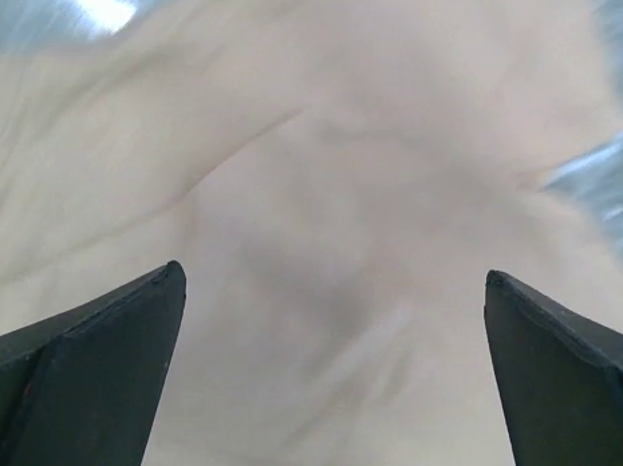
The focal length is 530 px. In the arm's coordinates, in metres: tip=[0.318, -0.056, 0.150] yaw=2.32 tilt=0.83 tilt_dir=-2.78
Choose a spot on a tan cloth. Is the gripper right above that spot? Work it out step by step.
Tan cloth: at (332, 130)
Where the gripper would land: (242, 218)
Gap right in the picture ≈ 0.049 m
Gap up in the picture ≈ 0.047 m
Picture right, in the arm's axes = (cos(yaw), sin(yaw)) = (cos(2.32), sin(2.32)) = (-0.681, 0.732)
Picture up, in the arm's axes = (-sin(yaw), cos(yaw)) = (-0.732, -0.681)
Move = gap right * picture right + gap up * picture up = 0.049 * (-0.681, 0.732) + 0.047 * (-0.732, -0.681) = (-0.068, 0.004) m
New position = tip + move = (0.318, -0.056) + (-0.068, 0.004) = (0.250, -0.052) m
Length of the move = sqrt((-0.068)^2 + 0.004^2) = 0.068 m
Lined up (within 0.02 m)? 0.068 >= 0.02, so no
